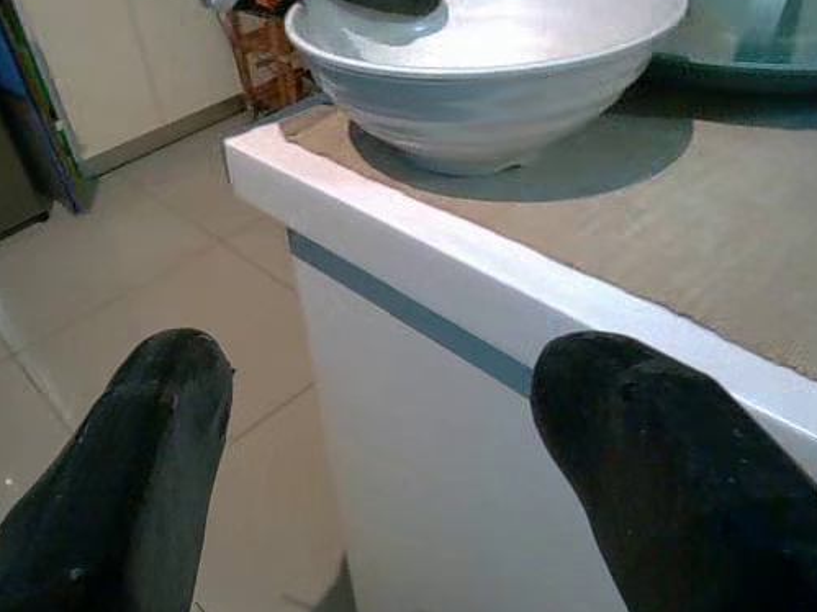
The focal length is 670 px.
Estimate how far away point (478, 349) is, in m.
0.290
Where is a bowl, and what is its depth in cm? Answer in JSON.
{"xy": [501, 28], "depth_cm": 33.4}
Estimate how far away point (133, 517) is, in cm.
6.3
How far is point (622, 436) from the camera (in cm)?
7.9
